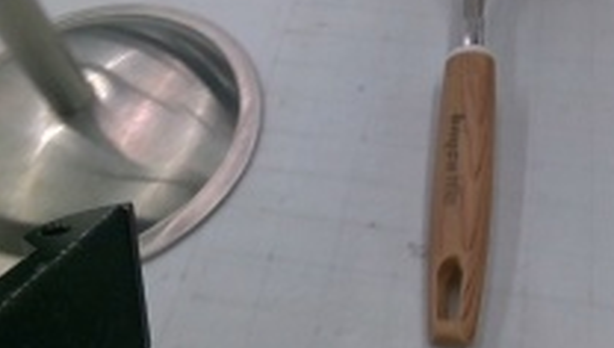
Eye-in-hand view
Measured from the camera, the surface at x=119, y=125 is 28 cm away.
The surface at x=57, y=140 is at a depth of 28 cm.
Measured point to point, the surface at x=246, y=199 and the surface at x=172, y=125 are 5 cm apart.
